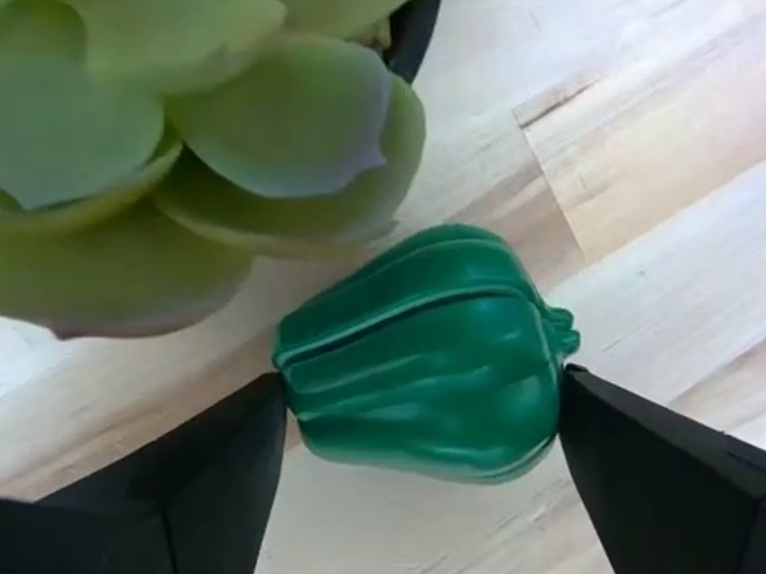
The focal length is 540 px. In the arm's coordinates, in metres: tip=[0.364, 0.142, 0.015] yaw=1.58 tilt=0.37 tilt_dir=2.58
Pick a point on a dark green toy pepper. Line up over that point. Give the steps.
Dark green toy pepper: at (431, 355)
Spot straight below the gripper: (417, 394)
Offset right in the picture ≈ -0.003 m
Offset up in the picture ≈ 0.011 m
Picture right, in the arm's axes = (cos(yaw), sin(yaw)) = (cos(1.58), sin(1.58)) = (-0.009, 1.000)
Picture up, in the arm's axes = (-sin(yaw), cos(yaw)) = (-1.000, -0.009)
Move = offset right × picture right + offset up × picture up = -0.003 × (-0.009, 1.000) + 0.011 × (-1.000, -0.009) = (-0.011, -0.003) m
Target = tip + move = (0.364, 0.142) + (-0.011, -0.003) = (0.353, 0.139) m
Length of the move = √((-0.011)² + (-0.003)²) = 0.011 m
Already lined up (within 0.02 m)? 0.011 < 0.02, so yes
